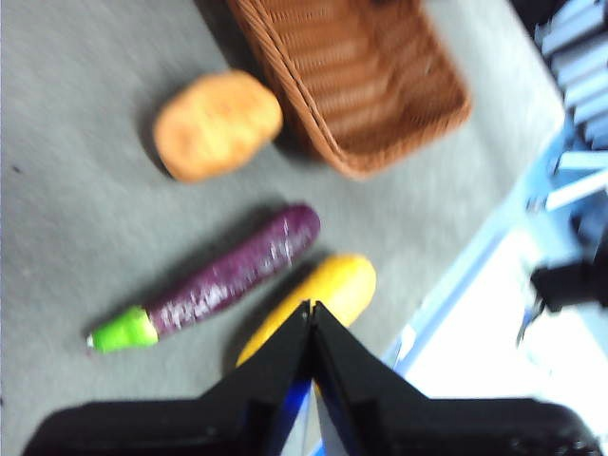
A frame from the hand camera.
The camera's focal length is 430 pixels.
| the spot at pixel (196, 145) vs the spot at pixel (353, 270) nearer | spot at pixel (196, 145) |
| the spot at pixel (469, 104) observed depth (centimeters) | 40.0 |
| the spot at pixel (287, 428) camera distance (centimeters) | 8.8 |
| the spot at pixel (105, 273) to the spot at pixel (196, 145) straight line (centimeters) | 9.2 |
